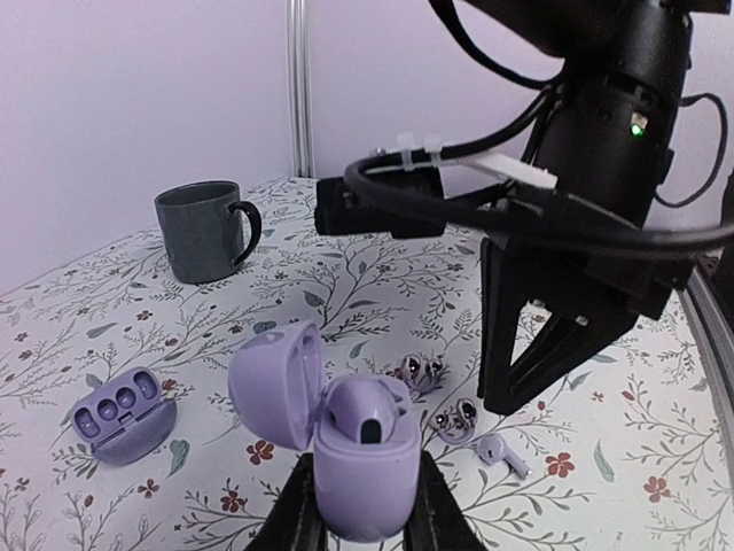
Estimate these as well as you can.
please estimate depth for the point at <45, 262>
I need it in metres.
around 0.401 m
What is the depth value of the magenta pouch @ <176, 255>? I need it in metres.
I can't see the magenta pouch here.
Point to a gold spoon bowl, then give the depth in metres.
I'd need a view that shows the gold spoon bowl, and this one doesn't.
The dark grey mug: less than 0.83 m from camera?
yep
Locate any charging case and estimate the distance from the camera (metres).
<365, 443>, 0.063 m
